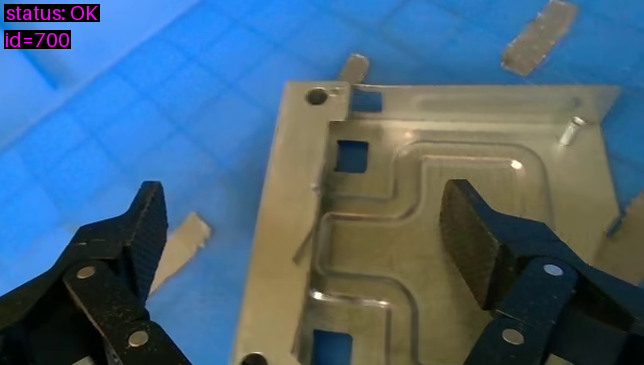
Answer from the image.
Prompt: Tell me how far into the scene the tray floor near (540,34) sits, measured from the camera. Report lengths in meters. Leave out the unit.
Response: 0.208

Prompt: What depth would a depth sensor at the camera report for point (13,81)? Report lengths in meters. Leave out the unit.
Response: 0.195

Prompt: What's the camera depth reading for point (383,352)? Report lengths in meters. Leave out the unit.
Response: 0.147

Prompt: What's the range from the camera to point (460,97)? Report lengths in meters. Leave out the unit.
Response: 0.180

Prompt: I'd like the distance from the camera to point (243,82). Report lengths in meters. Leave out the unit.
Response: 0.214

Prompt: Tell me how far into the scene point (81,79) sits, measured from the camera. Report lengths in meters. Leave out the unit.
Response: 0.219

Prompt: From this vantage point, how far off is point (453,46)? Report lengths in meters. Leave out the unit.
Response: 0.211

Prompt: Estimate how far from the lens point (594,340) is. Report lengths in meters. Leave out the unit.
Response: 0.110

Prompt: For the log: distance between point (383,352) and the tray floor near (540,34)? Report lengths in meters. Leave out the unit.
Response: 0.150

